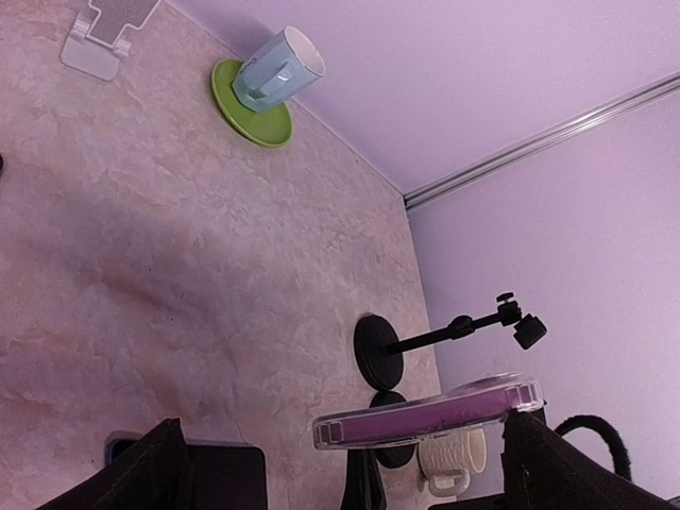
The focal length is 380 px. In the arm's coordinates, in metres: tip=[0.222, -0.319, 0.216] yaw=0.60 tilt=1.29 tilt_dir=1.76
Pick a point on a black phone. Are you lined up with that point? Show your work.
Black phone: pixel (230, 473)
Going straight down, the gripper lands at: (93, 440)
Error right in the image ≈ 0.116 m
Error up in the image ≈ -0.003 m
Image right, in the arm's axes = (cos(yaw), sin(yaw)) = (cos(0.60), sin(0.60)) = (0.825, 0.565)
Image up, in the arm's axes = (-sin(yaw), cos(yaw)) = (-0.565, 0.825)
Move = error right × image right + error up × image up = 0.116 × (0.825, 0.565) + (-0.003) × (-0.565, 0.825) = (0.097, 0.063) m
Goal = tip + move = (0.222, -0.319) + (0.097, 0.063) = (0.319, -0.256) m
Length of the move = √(0.097² + 0.063²) = 0.116 m
Lined up (within 0.02 m)? 0.116 ≥ 0.02, so no
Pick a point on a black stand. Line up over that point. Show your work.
Black stand: pixel (378, 350)
Going straight down, the gripper lands at: (93, 440)
Error right in the image ≈ 0.344 m
Error up in the image ≈ 0.177 m
Image right, in the arm's axes = (cos(yaw), sin(yaw)) = (cos(0.60), sin(0.60)) = (0.825, 0.565)
Image up, in the arm's axes = (-sin(yaw), cos(yaw)) = (-0.565, 0.825)
Move = error right × image right + error up × image up = 0.344 × (0.825, 0.565) + 0.177 × (-0.565, 0.825) = (0.184, 0.340) m
Goal = tip + move = (0.222, -0.319) + (0.184, 0.340) = (0.406, 0.021) m
Length of the move = √(0.184² + 0.340²) = 0.387 m
Already lined up (within 0.02 m)? 0.387 ≥ 0.02, so no
